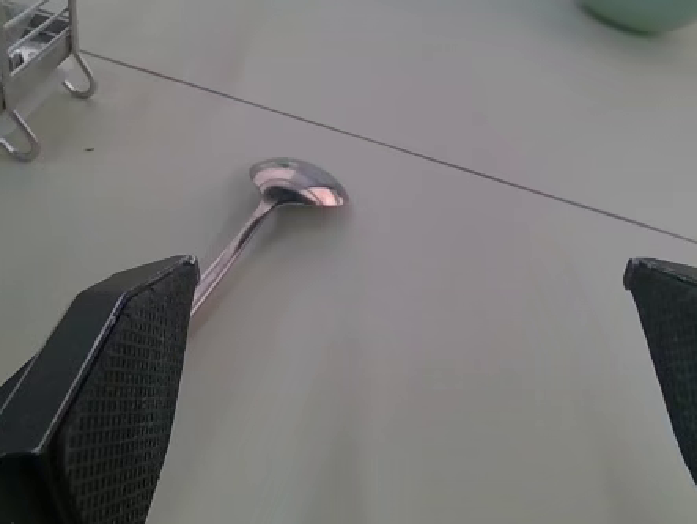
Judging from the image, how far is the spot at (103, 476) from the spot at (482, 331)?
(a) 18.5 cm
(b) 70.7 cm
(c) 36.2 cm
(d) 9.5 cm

a

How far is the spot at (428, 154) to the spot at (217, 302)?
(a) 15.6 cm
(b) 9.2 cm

a

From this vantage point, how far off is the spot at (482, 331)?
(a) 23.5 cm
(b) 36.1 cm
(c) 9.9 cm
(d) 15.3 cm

a

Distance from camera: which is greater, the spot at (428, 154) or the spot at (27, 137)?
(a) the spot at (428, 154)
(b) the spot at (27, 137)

a

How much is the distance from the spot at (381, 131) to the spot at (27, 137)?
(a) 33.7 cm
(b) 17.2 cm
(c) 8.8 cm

b

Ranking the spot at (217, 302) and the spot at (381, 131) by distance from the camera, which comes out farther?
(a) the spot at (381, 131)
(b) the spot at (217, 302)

a

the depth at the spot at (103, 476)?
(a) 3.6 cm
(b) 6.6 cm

b

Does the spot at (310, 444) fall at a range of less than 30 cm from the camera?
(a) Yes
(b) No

a

